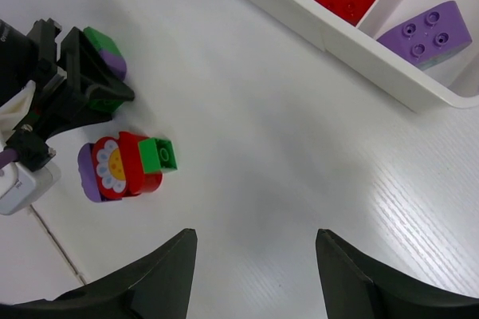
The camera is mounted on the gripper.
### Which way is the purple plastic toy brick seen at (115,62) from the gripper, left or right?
left

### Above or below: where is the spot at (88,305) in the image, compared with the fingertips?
below

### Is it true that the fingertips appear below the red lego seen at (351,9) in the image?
yes

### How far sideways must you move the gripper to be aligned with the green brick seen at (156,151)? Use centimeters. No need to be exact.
left: 10

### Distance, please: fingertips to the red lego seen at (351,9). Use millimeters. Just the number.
212

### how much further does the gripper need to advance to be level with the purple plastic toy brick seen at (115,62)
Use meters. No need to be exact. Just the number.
0.22

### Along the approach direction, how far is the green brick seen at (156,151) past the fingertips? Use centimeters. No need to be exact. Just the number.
14

